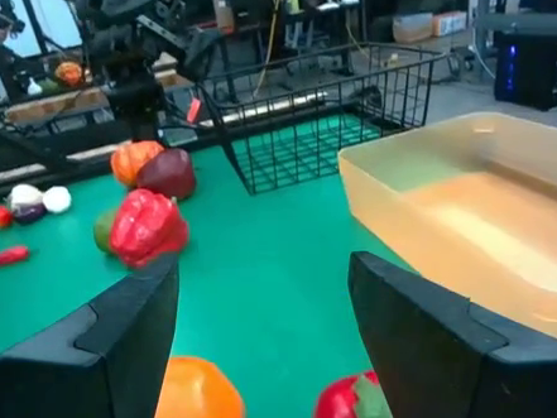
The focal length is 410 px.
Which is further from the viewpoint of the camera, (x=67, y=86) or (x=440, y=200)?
(x=67, y=86)

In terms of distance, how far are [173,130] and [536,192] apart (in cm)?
54.7

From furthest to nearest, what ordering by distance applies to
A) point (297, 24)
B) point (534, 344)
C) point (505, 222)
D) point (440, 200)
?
point (297, 24) > point (440, 200) > point (505, 222) > point (534, 344)

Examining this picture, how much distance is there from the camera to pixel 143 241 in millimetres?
380

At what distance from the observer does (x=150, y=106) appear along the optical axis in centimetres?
65.0

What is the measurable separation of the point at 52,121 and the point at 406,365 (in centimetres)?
181.8

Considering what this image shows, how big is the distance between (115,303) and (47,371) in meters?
0.03

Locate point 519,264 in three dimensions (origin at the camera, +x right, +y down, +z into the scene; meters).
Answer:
(0.187, 0.043, 0.342)

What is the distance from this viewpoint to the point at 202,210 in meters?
0.50

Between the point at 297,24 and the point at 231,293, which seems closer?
the point at 231,293

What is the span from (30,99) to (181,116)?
1.27 meters

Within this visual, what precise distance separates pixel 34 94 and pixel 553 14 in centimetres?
330.6

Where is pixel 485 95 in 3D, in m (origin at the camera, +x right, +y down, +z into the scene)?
(1.635, -0.906, 3.426)

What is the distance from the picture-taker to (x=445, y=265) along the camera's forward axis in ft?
0.99

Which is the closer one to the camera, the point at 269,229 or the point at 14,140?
the point at 269,229

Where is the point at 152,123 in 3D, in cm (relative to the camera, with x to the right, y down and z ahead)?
(-20.8, -14.2, 65.7)

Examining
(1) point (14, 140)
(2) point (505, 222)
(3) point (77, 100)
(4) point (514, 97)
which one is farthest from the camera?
(4) point (514, 97)

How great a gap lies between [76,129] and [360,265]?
5.359 feet

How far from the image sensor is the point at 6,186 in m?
0.66

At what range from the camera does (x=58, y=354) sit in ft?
0.18

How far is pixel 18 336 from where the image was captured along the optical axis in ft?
1.10

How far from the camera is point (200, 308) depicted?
341 mm

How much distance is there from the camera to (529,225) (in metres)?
0.39
